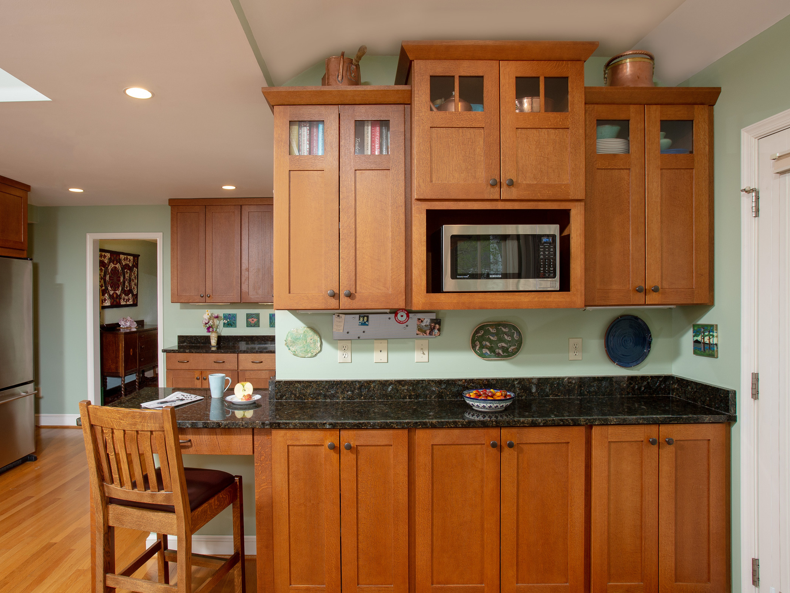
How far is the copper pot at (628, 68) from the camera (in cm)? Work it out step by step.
Opposite edges: (603, 68), (653, 68)
Physical span: about 22.2 cm
Span in the image = 653 - 603 = 50 px
Focal length: about 480 px
Depth = focal length * physical span / span in the image = 480 * 22.2 / 50 = 213.1 cm
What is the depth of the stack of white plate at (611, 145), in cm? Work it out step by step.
Opposite edges: (596, 145), (629, 145)
Physical span: about 14.7 cm
Span in the image = 629 - 596 = 33 px
Depth = focal length * physical span / span in the image = 480 * 14.7 / 33 = 213.8 cm
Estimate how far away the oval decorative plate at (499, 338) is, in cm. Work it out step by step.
Opposite edges: (470, 340), (523, 340)
Physical span: about 26.2 cm
Span in the image = 523 - 470 = 53 px
Depth = focal length * physical span / span in the image = 480 * 26.2 / 53 = 237.3 cm
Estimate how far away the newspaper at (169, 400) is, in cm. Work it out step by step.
Opposite edges: (140, 404), (203, 397)
Physical span: about 30.3 cm
Span in the image = sqrt((203 - 140)^2 + (404 - 397)^2) = 63 px
Depth = focal length * physical span / span in the image = 480 * 30.3 / 63 = 230.9 cm
